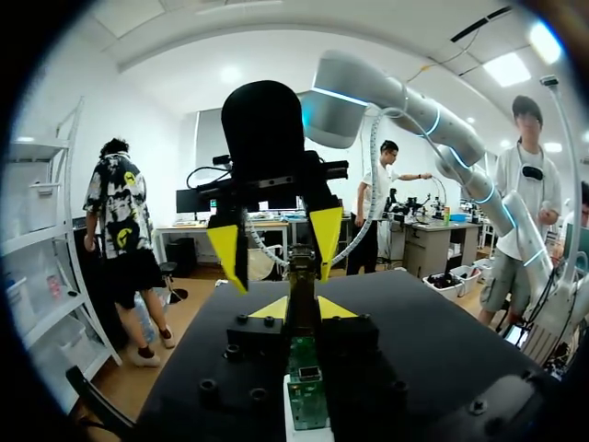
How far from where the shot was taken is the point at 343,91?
23.6cm

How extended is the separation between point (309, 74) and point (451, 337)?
271.6cm

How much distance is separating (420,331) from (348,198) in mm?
2668

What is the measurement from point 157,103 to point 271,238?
2554mm

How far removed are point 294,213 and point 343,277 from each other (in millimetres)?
2154

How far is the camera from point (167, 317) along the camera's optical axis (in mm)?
1335

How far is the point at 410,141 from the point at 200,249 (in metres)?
3.996

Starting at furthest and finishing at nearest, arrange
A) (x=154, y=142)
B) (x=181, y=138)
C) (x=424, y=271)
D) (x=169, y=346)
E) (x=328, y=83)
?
(x=181, y=138)
(x=154, y=142)
(x=424, y=271)
(x=169, y=346)
(x=328, y=83)

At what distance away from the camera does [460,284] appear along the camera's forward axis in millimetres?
1390

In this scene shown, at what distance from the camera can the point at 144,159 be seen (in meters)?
1.727

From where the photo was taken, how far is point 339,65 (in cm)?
21.3

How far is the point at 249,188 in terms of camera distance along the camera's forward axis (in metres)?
0.165

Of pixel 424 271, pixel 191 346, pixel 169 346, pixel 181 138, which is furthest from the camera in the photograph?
pixel 181 138

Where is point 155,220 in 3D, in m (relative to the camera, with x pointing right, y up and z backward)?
(-1.944, 0.062, -2.037)

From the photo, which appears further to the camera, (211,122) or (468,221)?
(211,122)

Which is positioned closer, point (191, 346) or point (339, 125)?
point (339, 125)

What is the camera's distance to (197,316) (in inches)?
15.84

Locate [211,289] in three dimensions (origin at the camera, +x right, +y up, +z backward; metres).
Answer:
(-1.075, -0.759, -2.017)

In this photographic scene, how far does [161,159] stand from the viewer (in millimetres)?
2113

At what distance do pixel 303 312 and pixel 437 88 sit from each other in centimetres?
318.0

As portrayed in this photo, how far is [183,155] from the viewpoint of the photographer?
103.20 inches

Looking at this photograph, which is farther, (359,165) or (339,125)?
(359,165)

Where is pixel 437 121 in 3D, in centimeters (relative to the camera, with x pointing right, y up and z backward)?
(24.7, 19.0, -25.1)
